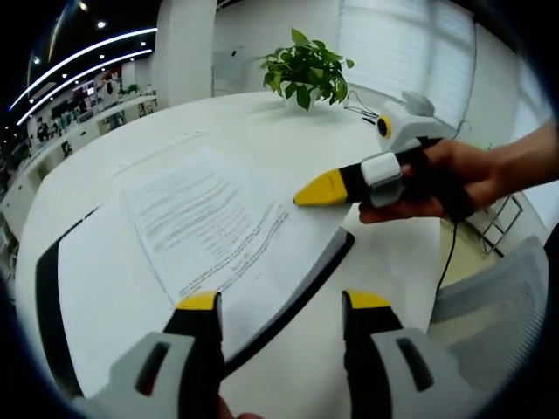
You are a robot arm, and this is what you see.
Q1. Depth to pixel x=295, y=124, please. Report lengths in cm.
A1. 54 cm

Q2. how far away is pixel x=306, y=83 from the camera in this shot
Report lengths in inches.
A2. 23 in

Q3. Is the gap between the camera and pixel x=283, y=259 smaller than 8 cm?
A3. no

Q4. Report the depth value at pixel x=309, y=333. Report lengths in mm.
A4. 130 mm

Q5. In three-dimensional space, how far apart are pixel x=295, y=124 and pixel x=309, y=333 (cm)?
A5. 55 cm

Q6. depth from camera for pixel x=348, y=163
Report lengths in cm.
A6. 36 cm

